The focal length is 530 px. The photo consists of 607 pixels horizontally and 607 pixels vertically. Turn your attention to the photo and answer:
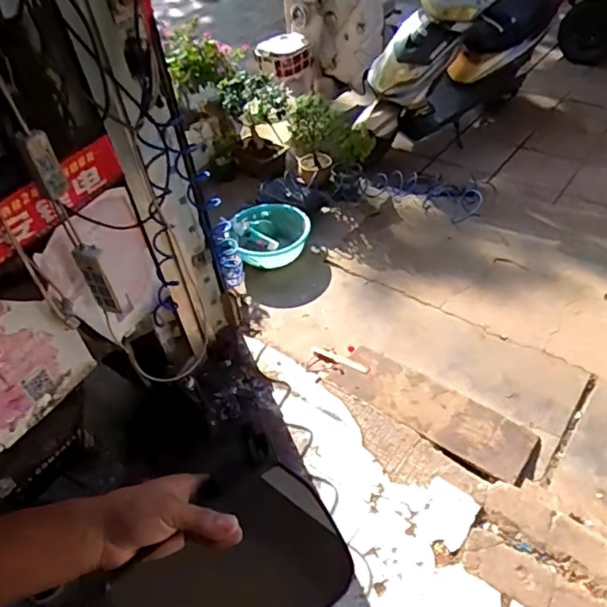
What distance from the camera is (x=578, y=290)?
7.385 ft

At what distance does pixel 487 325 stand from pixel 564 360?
302mm

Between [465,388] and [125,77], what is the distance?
1.405m

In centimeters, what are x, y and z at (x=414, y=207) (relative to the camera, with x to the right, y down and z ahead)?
(60.0, -52.1, 287.7)

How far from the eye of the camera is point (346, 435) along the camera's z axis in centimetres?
167.5

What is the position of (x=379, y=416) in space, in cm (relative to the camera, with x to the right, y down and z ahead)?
(24.9, 36.7, 172.7)

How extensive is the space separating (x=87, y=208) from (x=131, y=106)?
9.90 inches

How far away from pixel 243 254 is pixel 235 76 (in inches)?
40.72

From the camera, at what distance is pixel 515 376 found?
1.833 meters

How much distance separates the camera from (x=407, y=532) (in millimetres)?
1459

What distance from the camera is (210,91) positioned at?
2701mm

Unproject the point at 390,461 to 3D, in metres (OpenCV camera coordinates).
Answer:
(0.262, 0.478, 1.604)

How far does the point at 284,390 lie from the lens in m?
1.832

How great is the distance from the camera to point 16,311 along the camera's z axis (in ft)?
3.799

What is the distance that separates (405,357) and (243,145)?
1.551 metres

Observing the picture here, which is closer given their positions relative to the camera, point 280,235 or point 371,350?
point 371,350

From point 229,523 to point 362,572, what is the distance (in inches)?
41.68

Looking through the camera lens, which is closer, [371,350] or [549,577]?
[549,577]

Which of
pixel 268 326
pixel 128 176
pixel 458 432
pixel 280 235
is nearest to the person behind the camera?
pixel 128 176

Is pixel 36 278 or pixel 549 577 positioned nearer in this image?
pixel 36 278

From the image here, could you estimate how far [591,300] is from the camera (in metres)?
2.211

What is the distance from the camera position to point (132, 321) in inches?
60.38

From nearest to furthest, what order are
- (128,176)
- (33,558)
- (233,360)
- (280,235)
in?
1. (33,558)
2. (128,176)
3. (233,360)
4. (280,235)
